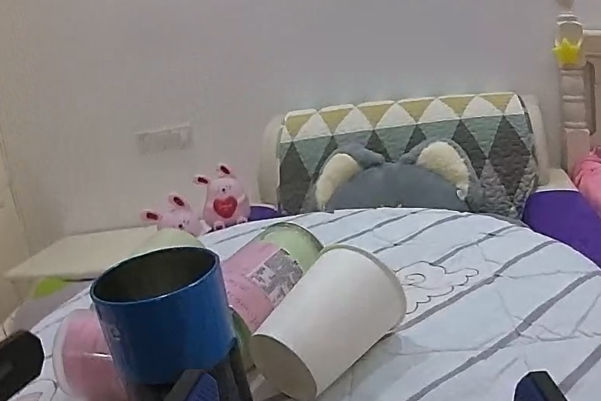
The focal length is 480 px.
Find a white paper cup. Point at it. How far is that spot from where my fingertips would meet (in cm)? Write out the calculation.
Where the fingertips would meet: at (367, 386), depth ~ 12.9 cm
White paper cup: at (331, 329), depth ~ 26.9 cm
Forward = object depth - fingertip depth = 26.9 - 12.9 = 14.0 cm
Right of the fingertips ~ -2.0 cm
Down from the fingertips ~ 0.6 cm
Distance = sqrt(forward**2 + right**2 + down**2) = sqrt(14.0**2 + (-2.0)**2 + 0.6**2) = 14.2 cm
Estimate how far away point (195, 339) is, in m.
0.20
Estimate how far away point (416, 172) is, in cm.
104.0
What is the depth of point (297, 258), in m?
0.36
